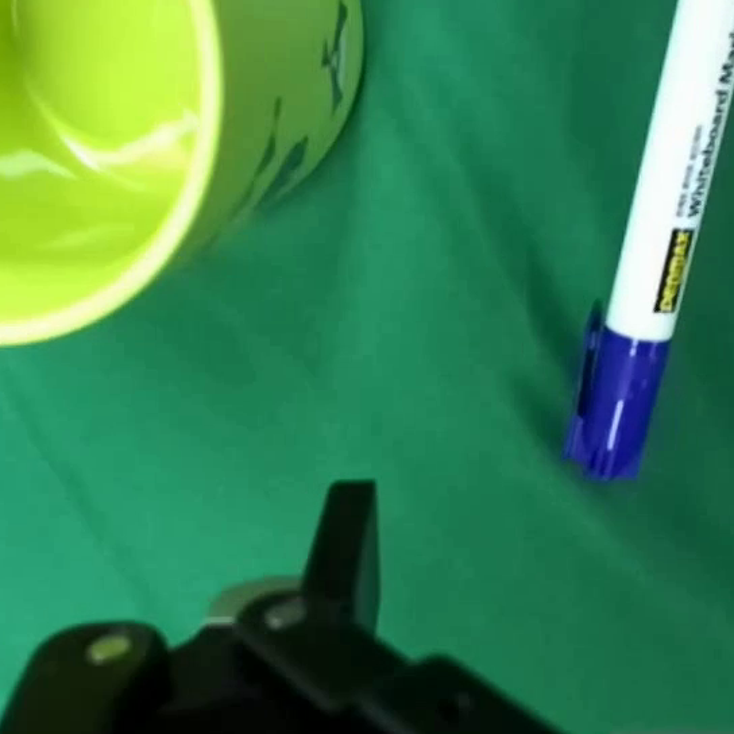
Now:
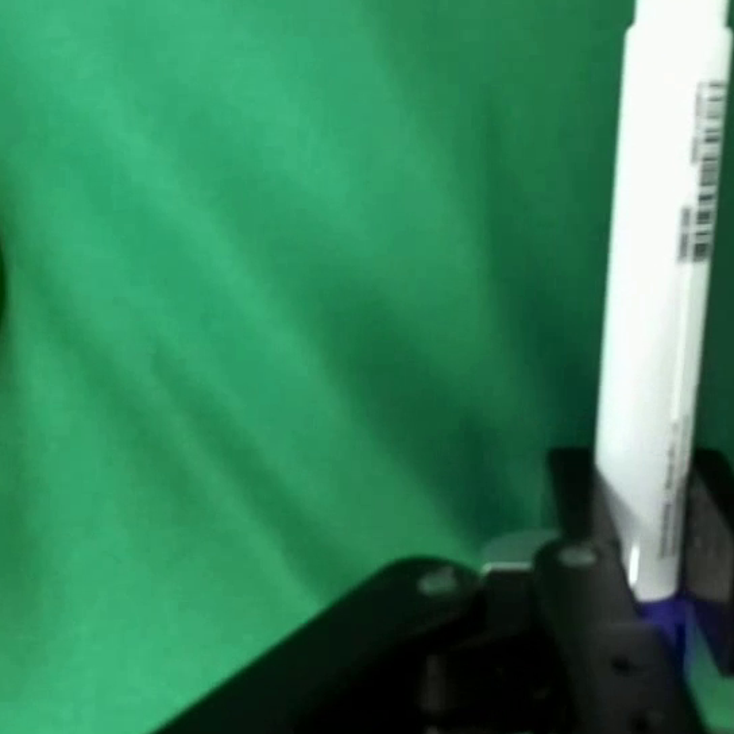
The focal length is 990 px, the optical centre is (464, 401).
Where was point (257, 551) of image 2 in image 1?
[506, 303]
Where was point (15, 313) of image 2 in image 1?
[368, 100]
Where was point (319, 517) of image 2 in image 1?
[557, 284]
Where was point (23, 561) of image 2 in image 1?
[335, 288]
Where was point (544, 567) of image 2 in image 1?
on the gripper
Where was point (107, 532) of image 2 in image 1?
[400, 274]
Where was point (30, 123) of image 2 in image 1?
out of view
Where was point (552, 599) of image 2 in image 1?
on the gripper
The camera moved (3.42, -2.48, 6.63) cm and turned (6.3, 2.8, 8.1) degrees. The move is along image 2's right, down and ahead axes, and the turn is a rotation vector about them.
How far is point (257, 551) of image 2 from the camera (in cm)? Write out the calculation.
Same point in image 1: (506, 303)
Lens distortion: small
Without the rotation = (506, 303) rotated by (-6.3, -2.8, -8.1) degrees = (451, 410)
Disparity in x = 451 − 257 = 194 px
Pixels from centre = 451 − 464 = -13 px
Depth = (focal length × move right − pixels from centre × move ahead) / disparity = (990 × 3.42 − (-13) × 6.63) / 194 = (3385.8 − (-86.19)) / 194 = 3471.99 / 194 = 17.9 cm
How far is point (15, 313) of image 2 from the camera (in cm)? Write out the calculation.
Same point in image 1: (368, 100)
Lens distortion: small
Without the rotation = (368, 100) rotated by (-6.3, -2.8, -8.1) degrees = (289, 233)
Disparity in x = 289 − 15 = 274 px
Pixels from centre = 289 − 464 = -175 px
Depth = (focal length × move right − pixels from centre × move ahead) / disparity = (990 × 3.42 − (-175) × 6.63) / 274 = (3385.8 − (-1160.25)) / 274 = 4546.05 / 274 = 16.6 cm
